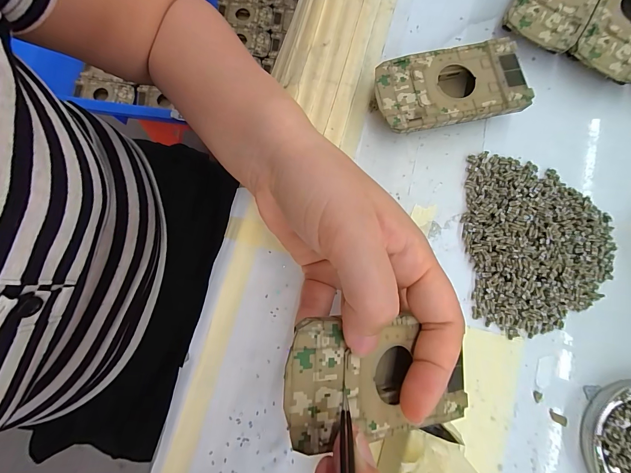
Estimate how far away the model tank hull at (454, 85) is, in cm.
21.9
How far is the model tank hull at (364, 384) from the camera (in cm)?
14.6
